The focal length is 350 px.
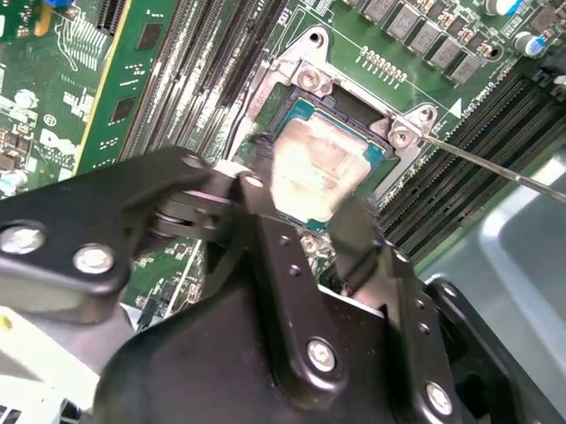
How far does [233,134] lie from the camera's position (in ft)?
0.503

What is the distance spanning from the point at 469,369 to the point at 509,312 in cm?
6.8

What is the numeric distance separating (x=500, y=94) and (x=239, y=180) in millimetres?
110

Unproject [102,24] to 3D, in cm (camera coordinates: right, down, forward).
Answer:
(-6.3, -6.6, 12.2)

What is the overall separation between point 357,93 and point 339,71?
1.1 cm

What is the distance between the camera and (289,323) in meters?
0.064

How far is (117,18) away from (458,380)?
0.158m

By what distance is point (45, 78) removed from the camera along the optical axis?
0.469ft

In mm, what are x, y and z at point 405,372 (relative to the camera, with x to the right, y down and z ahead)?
(25, 33, 70)

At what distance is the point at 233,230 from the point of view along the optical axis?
10.2 cm

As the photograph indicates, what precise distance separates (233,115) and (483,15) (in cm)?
10.1

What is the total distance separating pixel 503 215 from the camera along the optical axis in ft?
0.561

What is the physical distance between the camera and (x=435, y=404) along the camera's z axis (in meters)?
0.065

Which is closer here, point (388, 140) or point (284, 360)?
point (284, 360)

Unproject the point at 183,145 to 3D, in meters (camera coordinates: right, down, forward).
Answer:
(-0.044, -0.029, 0.156)

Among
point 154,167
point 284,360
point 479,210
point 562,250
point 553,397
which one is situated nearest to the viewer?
point 284,360

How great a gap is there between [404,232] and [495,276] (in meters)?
0.045

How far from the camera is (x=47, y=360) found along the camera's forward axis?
57mm

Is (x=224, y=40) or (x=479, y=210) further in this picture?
(x=479, y=210)

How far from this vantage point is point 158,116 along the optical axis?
0.147 m

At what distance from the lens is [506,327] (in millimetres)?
144

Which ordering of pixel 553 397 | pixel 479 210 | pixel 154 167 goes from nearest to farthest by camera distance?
pixel 154 167, pixel 553 397, pixel 479 210
